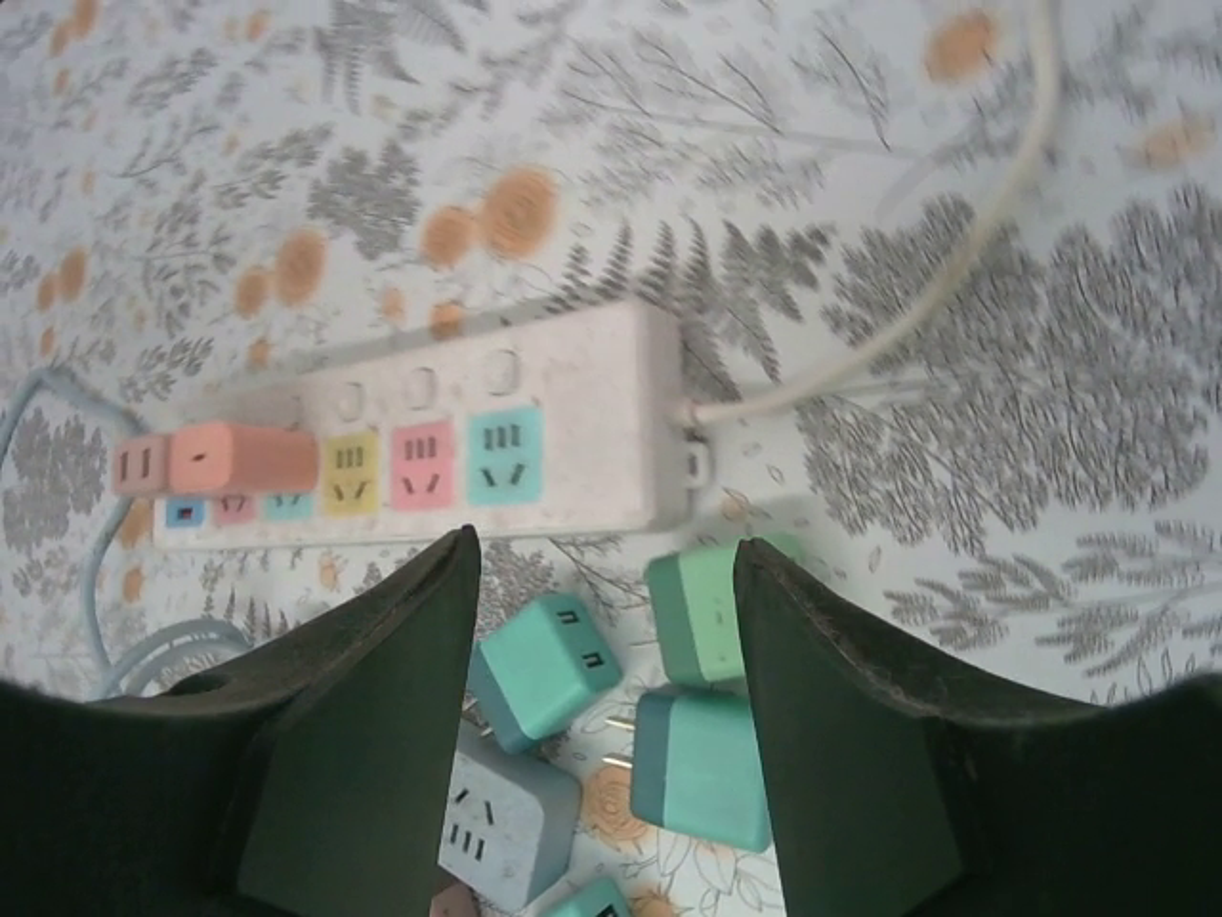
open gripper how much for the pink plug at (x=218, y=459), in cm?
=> About 2.7 cm
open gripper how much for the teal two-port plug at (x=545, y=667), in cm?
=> About 5.1 cm
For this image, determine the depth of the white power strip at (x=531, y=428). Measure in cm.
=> About 26.9 cm
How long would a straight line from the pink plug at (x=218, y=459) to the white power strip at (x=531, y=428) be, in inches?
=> About 5.2 in
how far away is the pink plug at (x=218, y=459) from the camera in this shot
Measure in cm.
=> About 29.6 cm
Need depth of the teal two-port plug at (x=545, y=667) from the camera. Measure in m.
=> About 0.262 m
